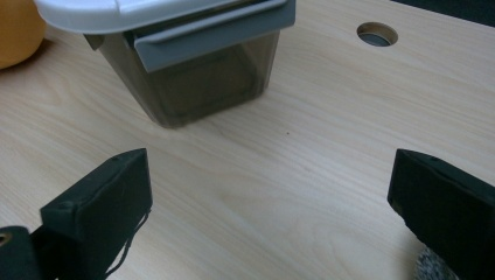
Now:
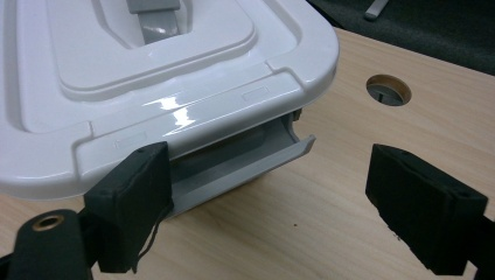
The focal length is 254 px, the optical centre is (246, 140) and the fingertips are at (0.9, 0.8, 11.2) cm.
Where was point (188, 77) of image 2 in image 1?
out of view
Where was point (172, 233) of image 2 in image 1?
[180, 139]
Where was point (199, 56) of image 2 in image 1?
out of view
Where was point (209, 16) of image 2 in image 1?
out of view
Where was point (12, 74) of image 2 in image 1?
out of view
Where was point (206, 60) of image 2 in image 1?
out of view
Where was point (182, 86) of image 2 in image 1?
out of view
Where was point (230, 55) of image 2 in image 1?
out of view
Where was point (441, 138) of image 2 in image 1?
[423, 71]
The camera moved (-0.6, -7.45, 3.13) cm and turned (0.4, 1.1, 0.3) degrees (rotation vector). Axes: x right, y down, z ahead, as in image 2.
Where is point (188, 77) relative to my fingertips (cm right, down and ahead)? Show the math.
Match in image 1: out of view, so can't triangulate
Estimated depth ≈ 12.6 cm
Right of the camera = (x - centre x) · depth / focal length = (188 - 246) · 12.6 / 254 = -2.9 cm
Down from the camera = (y - centre y) · depth / focal length = (77 - 140) · 12.6 / 254 = -3.1 cm
Offset = (right, down, depth) - fingertips = (-2.9, -3.1, 12.6) - (0.9, 0.8, 11.2) = (-3.8, -3.9, 1.4) cm
Would closing now pinch that exact spot? no
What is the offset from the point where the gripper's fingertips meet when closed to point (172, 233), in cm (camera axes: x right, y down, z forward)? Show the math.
Match in image 1: (180, 139)
Lens distortion: small
Without the rotation = (180, 139) rotated by (-0.4, -1.1, -0.3) degrees = (175, 141)
Parallax in y = 141 - 233 = -92 px
Pixels from centre = 141 - 140 = 1 px
Depth = (focal length · move down - pixels from centre · move ahead) / parallax = (254 · (-7.45) - 1 · 3.13) / (-92) = (-1892.3 - 3.13) / (-92) = -1895.43 / (-92) = 20.6 cm
Right of the camera = (x - centre x) · depth / focal length = (172 - 246) · 20.6 / 254 = -6.0 cm
Down from the camera = (y - centre y) · depth / focal length = (233 - 140) · 20.6 / 254 = 7.5 cm
Offset = (right, down, depth) - fingertips = (-6.0, 7.5, 20.6) - (0.9, 0.8, 11.2) = (-6.9, 6.7, 9.4) cm
Would closing now pinch that exact spot? no
